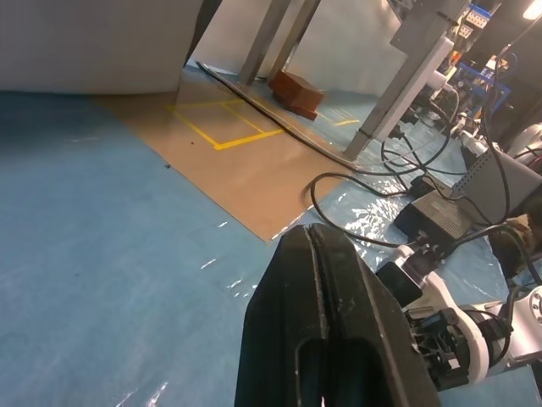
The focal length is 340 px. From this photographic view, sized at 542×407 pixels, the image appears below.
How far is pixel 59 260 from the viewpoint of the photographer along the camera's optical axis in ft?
0.795

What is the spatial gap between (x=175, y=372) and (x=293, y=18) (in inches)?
35.46

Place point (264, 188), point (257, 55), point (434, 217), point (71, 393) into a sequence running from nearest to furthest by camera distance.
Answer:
point (71, 393) → point (264, 188) → point (434, 217) → point (257, 55)

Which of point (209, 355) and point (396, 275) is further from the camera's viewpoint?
point (396, 275)

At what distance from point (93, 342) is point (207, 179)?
24.5 cm

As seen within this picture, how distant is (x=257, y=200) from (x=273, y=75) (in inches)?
24.33

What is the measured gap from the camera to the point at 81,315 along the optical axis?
0.719 feet

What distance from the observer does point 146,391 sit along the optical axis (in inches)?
7.91

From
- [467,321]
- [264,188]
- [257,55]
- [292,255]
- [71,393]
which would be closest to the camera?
[292,255]

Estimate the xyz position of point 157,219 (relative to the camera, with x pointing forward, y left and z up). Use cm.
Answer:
(32.2, 11.2, -1.2)

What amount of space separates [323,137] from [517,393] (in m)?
0.595

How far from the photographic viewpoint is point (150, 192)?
0.350m

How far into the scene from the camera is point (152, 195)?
1.136 ft

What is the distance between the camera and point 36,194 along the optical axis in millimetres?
280

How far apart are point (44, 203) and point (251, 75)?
0.655 metres

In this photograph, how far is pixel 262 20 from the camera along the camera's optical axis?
2.547 ft

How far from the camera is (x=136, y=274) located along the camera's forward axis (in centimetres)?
26.3

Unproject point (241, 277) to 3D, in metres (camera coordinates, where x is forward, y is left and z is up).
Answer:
(0.313, 0.029, -0.066)

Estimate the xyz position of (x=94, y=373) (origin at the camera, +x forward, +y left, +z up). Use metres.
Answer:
(0.196, 0.106, -0.099)

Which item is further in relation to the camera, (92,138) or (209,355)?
(92,138)

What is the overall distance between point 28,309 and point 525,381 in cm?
49.8

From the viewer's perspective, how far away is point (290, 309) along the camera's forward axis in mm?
62

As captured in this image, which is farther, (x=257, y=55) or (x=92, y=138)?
(x=257, y=55)
